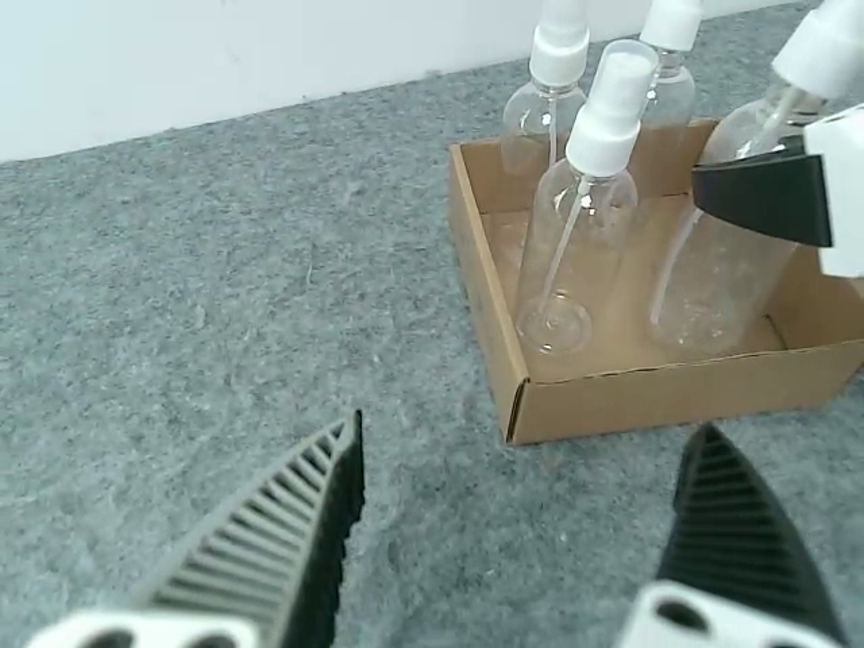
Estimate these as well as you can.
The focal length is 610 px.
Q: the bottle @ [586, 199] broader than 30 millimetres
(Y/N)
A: Y
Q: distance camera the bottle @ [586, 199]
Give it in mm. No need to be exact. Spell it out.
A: Two hundred fifty-two millimetres
